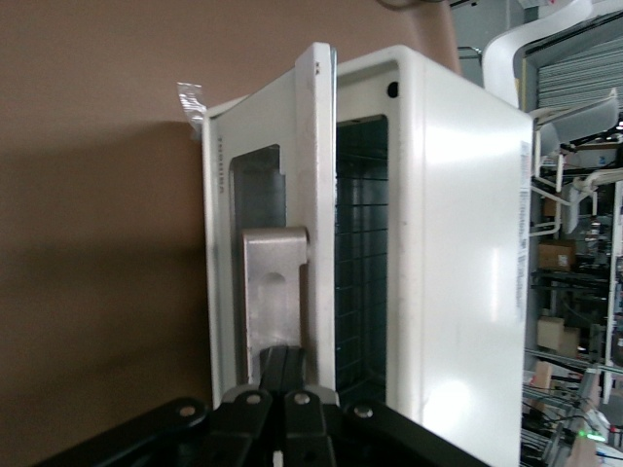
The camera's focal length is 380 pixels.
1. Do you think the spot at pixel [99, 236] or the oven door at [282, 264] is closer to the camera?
oven door at [282, 264]
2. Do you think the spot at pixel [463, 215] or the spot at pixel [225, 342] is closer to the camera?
spot at pixel [463, 215]
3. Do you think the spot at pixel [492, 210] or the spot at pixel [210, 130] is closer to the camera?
spot at pixel [492, 210]
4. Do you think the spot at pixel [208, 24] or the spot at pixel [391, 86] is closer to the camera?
spot at pixel [391, 86]
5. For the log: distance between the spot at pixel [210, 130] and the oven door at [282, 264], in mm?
181
